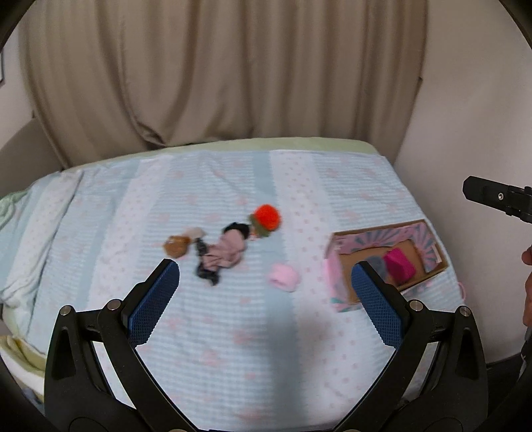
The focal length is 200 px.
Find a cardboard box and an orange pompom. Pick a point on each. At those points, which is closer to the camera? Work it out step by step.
Cardboard box: pixel (342, 297), depth ≈ 35.5 cm
Orange pompom: pixel (268, 216), depth ≈ 52.4 cm
Depths: 35.5 < 52.4
Closer: cardboard box
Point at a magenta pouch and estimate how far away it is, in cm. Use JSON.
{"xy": [399, 268], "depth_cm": 40.8}
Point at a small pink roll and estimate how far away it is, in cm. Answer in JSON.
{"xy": [283, 281], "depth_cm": 42.5}
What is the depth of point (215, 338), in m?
0.34
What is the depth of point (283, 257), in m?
0.48
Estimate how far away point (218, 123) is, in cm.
82.8
